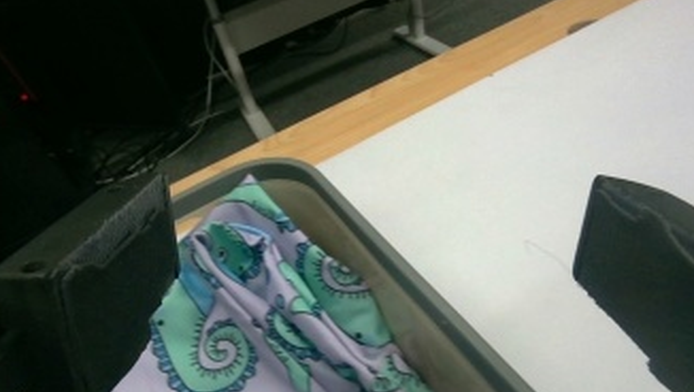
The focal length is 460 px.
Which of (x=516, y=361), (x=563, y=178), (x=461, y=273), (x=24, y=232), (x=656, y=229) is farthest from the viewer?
(x=24, y=232)

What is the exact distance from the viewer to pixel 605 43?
425mm

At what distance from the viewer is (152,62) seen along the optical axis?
1476 mm

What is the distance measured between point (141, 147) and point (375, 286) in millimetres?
1807

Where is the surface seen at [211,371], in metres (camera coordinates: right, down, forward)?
(-0.066, 0.085, 0.220)

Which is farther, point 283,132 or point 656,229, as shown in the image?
point 283,132

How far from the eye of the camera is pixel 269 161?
23.9cm

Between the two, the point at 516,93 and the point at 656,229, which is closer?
the point at 656,229

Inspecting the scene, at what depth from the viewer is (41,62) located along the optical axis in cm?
157.2

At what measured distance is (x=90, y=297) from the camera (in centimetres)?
6.7

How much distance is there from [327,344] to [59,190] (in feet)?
4.649

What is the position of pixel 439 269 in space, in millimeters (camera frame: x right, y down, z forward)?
(56, 44, 277)

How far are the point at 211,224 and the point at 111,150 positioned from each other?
6.080 feet

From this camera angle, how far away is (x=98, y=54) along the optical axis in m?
1.503

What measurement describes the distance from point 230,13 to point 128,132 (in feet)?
2.313

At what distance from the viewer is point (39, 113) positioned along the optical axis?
163.5 cm

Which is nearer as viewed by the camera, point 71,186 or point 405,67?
point 71,186

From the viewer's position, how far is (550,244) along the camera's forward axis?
274 mm

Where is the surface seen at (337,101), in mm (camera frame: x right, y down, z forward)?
(-36, -355, 1756)

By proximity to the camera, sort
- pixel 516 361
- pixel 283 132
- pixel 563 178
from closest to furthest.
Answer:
pixel 516 361 → pixel 563 178 → pixel 283 132

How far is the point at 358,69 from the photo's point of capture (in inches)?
75.43

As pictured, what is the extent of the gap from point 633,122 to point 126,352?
0.368m

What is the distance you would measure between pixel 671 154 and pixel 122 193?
34.1cm
